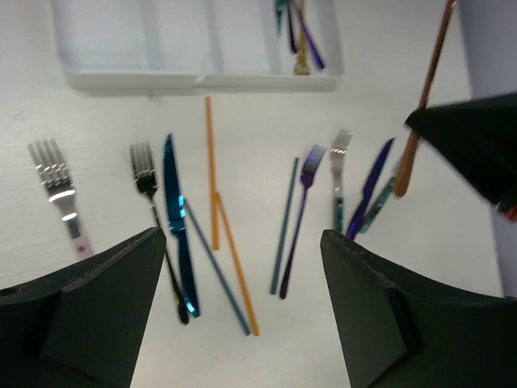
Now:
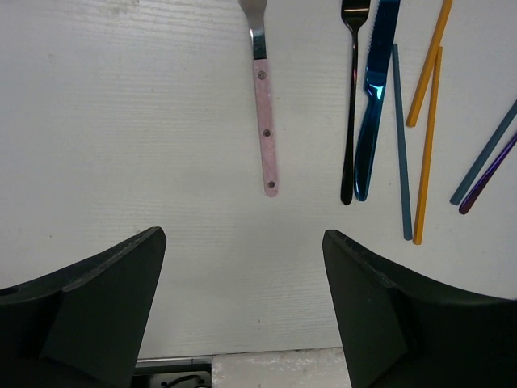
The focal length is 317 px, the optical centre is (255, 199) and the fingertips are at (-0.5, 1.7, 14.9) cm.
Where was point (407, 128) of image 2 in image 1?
[215, 252]
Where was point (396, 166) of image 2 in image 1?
[217, 282]
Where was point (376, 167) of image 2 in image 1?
[201, 287]
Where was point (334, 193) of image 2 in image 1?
[174, 319]
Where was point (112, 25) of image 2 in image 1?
out of view
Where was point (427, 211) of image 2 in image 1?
[255, 307]
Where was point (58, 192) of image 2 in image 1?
out of view
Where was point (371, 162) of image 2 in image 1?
[196, 285]
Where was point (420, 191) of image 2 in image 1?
[243, 294]
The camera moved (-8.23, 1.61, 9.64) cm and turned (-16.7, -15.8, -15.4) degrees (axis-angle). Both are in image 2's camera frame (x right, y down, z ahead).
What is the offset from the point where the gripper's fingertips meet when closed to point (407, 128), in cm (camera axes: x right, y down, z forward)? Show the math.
Match in image 1: (215, 252)
Lens distortion: small
Corrected for the turn = (215, 252) rotated by (16.7, 15.8, 15.4) degrees = (302, 159)
Disparity in x = 302 - 407 = -105 px
Pixels from centre = 302 - 255 = 47 px
Depth = (focal length · move right - pixels from centre · move ahead) / disparity = (317 · (-8.23) - 47 · 9.64) / (-105) = (-2608.91 - 453.08) / (-105) = -3061.99 / (-105) = 29.2 cm
Right of the camera = (x - centre x) · depth / focal length = (407 - 255) · 29.2 / 317 = 14.0 cm
Down from the camera = (y - centre y) · depth / focal length = (128 - 199) · 29.2 / 317 = -6.5 cm
From the fingertips = (right, down, depth) - fingertips = (14.0, -6.5, 29.2) - (-0.5, 1.7, 14.9) = (14.5, -8.2, 14.3) cm
If I closed now, would that point be between the fingertips? no
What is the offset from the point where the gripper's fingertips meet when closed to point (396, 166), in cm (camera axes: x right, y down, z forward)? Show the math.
Match in image 1: (217, 282)
Lens distortion: small
Corrected for the turn = (217, 282) rotated by (16.7, 15.8, 15.4) degrees = (297, 187)
Disparity in x = 297 - 396 = -99 px
Pixels from centre = 297 - 255 = 42 px
Depth = (focal length · move right - pixels from centre · move ahead) / disparity = (317 · (-8.23) - 42 · 9.64) / (-99) = (-2608.91 - 404.88) / (-99) = -3013.79 / (-99) = 30.4 cm
Right of the camera ≈ 13.7 cm
Down from the camera ≈ -3.1 cm
From the fingertips = (right, down, depth) - fingertips = (13.7, -3.1, 30.4) - (-0.5, 1.7, 14.9) = (14.2, -4.8, 15.5) cm
If I closed now, would that point be between the fingertips? no
